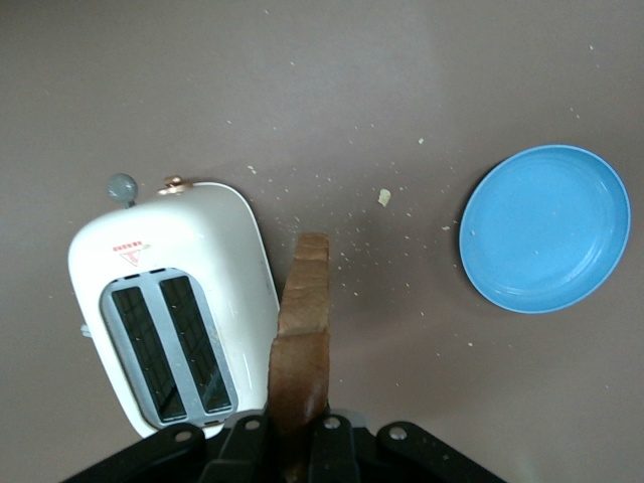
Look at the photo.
What's the blue plate at 546,221's width? Report lengths in centimetres.
Answer: It's about 19.8 cm across.
Range to the toaster at 173,284? Report lengths in centimetres.
Answer: The depth is 33.8 cm.
